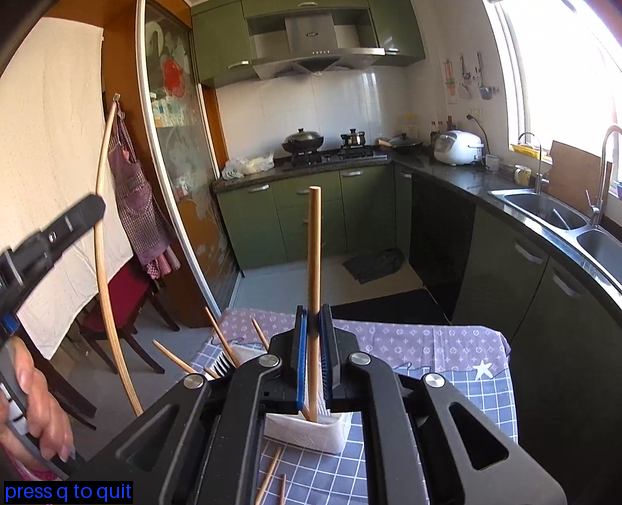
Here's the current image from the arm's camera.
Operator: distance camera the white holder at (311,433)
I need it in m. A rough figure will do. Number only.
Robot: 0.2
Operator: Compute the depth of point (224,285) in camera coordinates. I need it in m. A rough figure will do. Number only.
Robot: 1.6
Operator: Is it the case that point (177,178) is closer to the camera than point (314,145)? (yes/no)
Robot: Yes
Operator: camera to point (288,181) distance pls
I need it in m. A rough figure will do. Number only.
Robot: 1.6
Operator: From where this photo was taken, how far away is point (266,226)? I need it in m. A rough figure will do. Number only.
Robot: 1.7
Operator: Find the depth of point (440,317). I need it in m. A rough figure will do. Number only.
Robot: 1.2
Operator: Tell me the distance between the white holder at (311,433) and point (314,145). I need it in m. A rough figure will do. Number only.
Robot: 1.7
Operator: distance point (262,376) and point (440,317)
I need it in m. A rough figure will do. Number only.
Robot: 1.4
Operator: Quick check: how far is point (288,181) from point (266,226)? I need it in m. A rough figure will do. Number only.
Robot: 0.4
